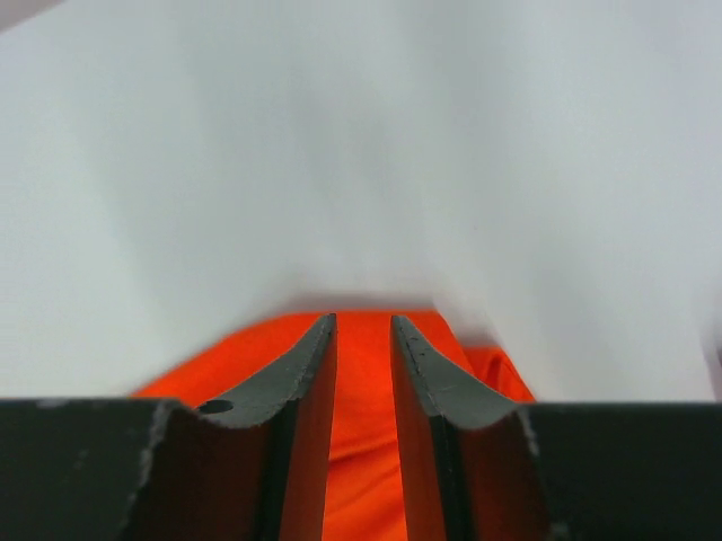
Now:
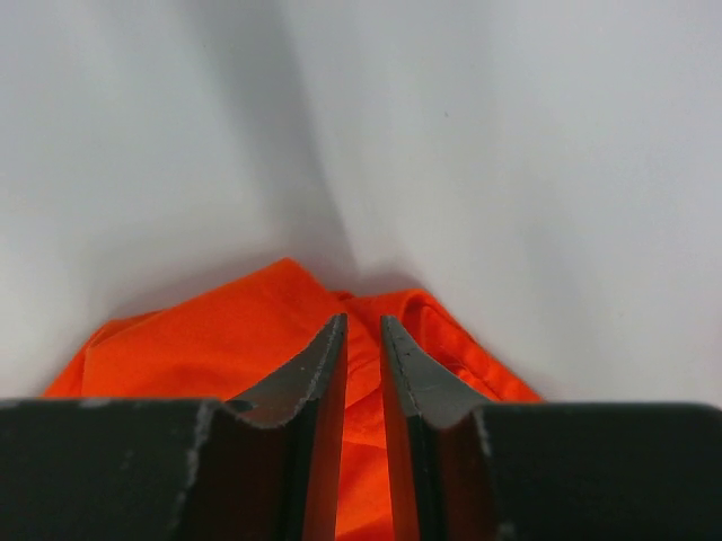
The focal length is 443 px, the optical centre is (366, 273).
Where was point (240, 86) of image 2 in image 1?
[345, 210]
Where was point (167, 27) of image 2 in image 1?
[304, 177]
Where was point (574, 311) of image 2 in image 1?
[578, 364]
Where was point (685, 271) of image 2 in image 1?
[661, 334]
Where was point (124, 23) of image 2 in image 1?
[279, 176]
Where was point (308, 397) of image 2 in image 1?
on the gripper
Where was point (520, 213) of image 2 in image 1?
[531, 291]
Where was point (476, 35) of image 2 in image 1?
[493, 179]
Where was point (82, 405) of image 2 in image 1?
on the gripper
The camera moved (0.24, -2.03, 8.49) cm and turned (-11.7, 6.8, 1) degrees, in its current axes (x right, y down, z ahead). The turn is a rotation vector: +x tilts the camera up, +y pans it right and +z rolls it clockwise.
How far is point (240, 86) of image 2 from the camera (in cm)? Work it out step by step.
In image 1: (345, 210)
Lens distortion: small
Without the rotation = (345, 210) rotated by (11.7, -6.8, -1) degrees = (287, 113)
Parallax in x = 287 − 240 = 47 px
Pixels from centre = 287 − 366 = -79 px
Depth = (focal length × move right − pixels from centre × move ahead) / parallax = (443 × 0.24 − (-79) × 8.49) / 47 = (106.32 − (-670.71)) / 47 = 777.03 / 47 = 16.5 cm
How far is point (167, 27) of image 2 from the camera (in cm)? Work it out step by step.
In image 1: (304, 177)
Lens distortion: small
Without the rotation = (304, 177) rotated by (11.7, -6.8, -1) degrees = (240, 74)
Parallax in x = 240 − 167 = 73 px
Pixels from centre = 240 − 366 = -126 px
Depth = (focal length × move right − pixels from centre × move ahead) / parallax = (443 × 0.24 − (-126) × 8.49) / 73 = (106.32 − (-1069.74)) / 73 = 1176.06 / 73 = 16.1 cm
